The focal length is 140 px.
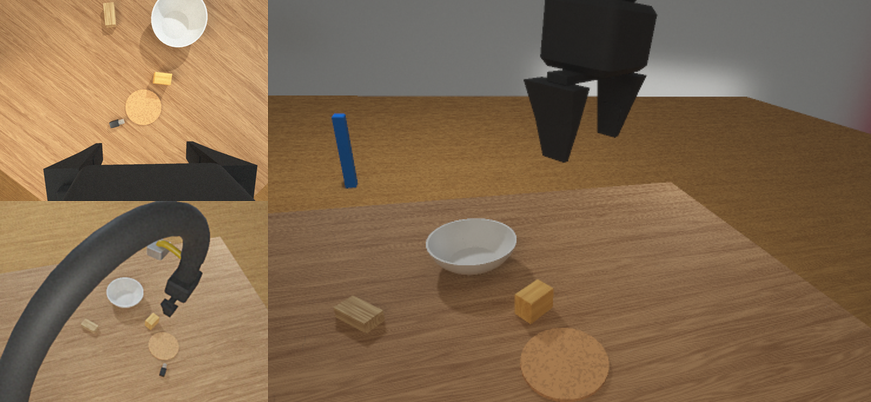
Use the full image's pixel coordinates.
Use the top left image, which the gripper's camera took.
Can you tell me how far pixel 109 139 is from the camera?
39.8cm

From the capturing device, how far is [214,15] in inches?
14.06

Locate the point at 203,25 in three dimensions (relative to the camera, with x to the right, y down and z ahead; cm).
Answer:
(16.0, -17.4, 32.9)

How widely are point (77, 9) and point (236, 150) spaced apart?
56.3 centimetres

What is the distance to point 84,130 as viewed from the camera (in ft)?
1.304

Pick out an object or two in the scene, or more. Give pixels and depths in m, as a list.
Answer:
- block (162,78): 0.346 m
- plug (116,123): 0.379 m
- coaster (143,107): 0.382 m
- bowl (179,21): 0.357 m

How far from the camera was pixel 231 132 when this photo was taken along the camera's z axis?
0.387 meters

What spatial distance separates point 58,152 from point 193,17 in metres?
0.506

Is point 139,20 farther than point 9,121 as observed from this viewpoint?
No

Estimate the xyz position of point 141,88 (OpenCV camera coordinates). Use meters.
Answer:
(0.020, -0.031, 0.381)

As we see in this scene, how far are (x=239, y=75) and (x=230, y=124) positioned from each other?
0.133 m

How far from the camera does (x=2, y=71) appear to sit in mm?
387

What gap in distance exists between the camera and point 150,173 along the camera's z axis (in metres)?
0.064

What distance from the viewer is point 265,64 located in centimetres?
36.6

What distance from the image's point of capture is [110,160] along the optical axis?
405 millimetres

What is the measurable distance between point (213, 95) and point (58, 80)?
0.415 meters
